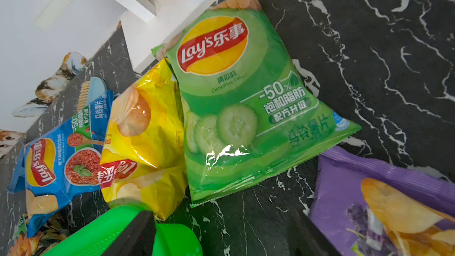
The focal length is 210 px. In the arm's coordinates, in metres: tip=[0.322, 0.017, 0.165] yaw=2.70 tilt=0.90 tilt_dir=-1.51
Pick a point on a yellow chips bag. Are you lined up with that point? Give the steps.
Yellow chips bag: pixel (142, 157)
Going straight down, the gripper lands at: (294, 192)
Gap right in the picture ~ -0.157 m
Gap up in the picture ~ 0.033 m
Picture right, in the arm's axes = (cos(yaw), sin(yaw)) = (cos(2.70), sin(2.70)) = (-0.904, 0.427)
Picture up, in the arm's axes = (-sin(yaw), cos(yaw)) = (-0.427, -0.904)
Move = gap right * picture right + gap up * picture up = -0.157 * (-0.904, 0.427) + 0.033 * (-0.427, -0.904) = (0.128, -0.097) m
Target = tip + move = (0.322, 0.017) + (0.128, -0.097) = (0.450, -0.080) m
Length of the move = sqrt(0.128**2 + (-0.097)**2) = 0.161 m
Lined up (within 0.02 m)? 0.161 >= 0.02, so no
